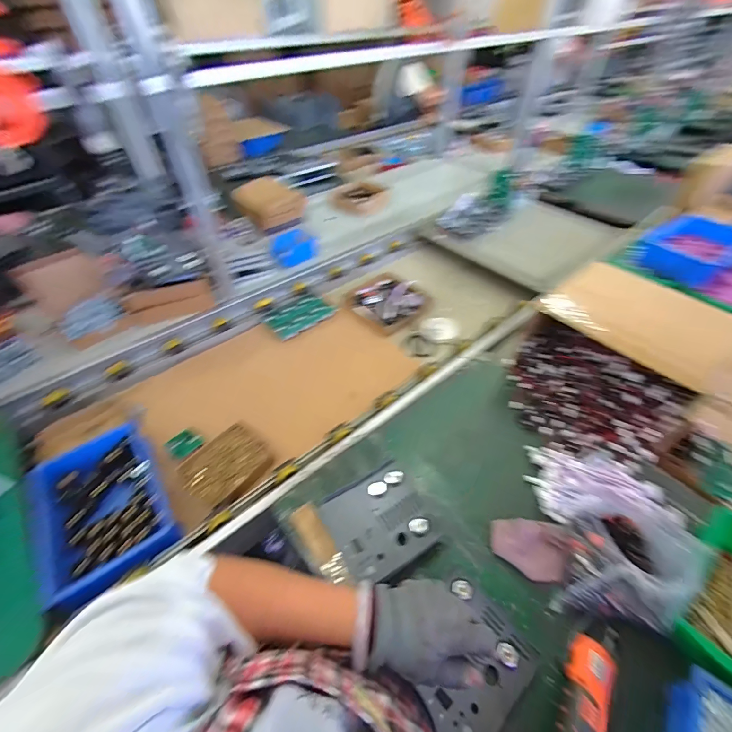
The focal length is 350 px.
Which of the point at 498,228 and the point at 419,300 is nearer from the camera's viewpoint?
the point at 419,300

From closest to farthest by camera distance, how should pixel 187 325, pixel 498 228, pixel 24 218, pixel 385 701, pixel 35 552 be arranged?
1. pixel 385 701
2. pixel 35 552
3. pixel 187 325
4. pixel 498 228
5. pixel 24 218

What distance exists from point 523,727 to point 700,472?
59.6 centimetres

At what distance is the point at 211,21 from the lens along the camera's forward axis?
1.04 m

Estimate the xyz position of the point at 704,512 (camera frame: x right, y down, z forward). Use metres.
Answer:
(0.597, 0.259, 0.621)

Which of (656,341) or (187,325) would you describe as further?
(187,325)

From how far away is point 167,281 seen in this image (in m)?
1.02

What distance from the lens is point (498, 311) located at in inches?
45.75

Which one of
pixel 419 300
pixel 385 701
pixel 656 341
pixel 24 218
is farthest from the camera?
pixel 24 218

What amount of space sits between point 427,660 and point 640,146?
247.8cm

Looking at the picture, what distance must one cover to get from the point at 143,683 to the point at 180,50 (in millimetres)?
975

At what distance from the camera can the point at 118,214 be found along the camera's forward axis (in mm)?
1127

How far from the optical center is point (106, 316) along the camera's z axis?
0.97 meters

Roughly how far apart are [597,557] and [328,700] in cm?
49.6

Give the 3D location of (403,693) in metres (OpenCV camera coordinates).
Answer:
(0.040, 0.345, 0.371)

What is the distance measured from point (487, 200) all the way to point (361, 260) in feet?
2.14

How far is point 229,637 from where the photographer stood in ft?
0.94

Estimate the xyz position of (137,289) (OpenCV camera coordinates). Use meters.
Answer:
(-0.648, -0.218, 0.999)

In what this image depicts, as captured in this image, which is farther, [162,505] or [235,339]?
[235,339]

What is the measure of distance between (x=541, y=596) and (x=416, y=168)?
218.6 cm

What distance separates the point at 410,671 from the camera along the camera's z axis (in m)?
0.30

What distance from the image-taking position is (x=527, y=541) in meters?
0.60

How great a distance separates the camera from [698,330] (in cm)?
72.5
